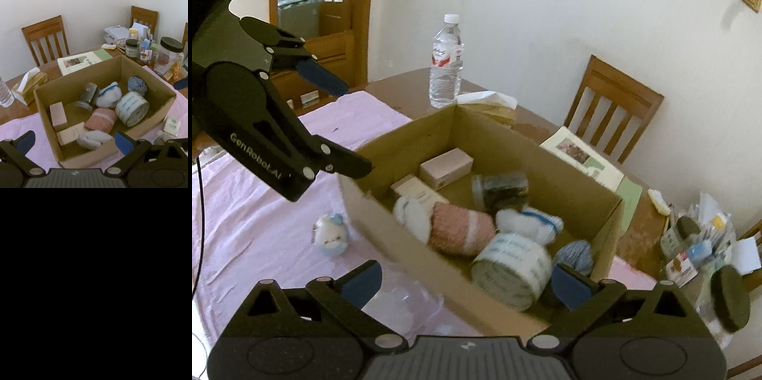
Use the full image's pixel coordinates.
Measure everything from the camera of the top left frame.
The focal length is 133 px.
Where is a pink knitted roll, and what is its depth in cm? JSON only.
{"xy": [101, 120], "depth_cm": 31.5}
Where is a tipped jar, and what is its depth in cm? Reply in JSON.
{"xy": [88, 95], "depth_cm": 35.2}
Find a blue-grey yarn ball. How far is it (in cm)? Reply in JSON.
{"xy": [136, 84], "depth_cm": 32.2}
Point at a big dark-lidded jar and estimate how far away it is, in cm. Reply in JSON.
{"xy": [169, 55], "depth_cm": 34.5}
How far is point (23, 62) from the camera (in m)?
1.209
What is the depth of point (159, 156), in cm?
6.2
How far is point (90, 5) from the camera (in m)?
1.052
